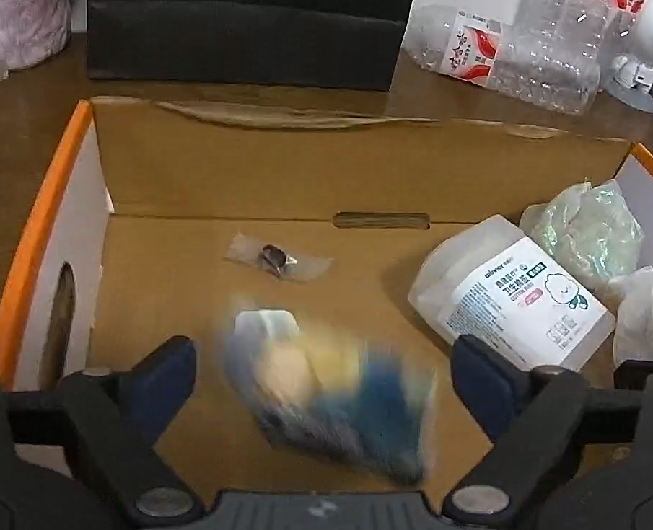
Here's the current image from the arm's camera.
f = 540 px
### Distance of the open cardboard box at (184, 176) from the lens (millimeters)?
Roughly 269 millimeters from the viewpoint.

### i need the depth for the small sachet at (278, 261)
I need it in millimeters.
271 millimeters, roughly.

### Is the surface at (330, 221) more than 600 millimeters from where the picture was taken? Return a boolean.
False

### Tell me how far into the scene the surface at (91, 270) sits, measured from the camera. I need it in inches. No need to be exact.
Roughly 9 inches.

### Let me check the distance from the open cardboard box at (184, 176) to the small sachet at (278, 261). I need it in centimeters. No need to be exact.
The distance is about 7 centimeters.

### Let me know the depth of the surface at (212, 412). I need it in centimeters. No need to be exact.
Its depth is about 21 centimeters.

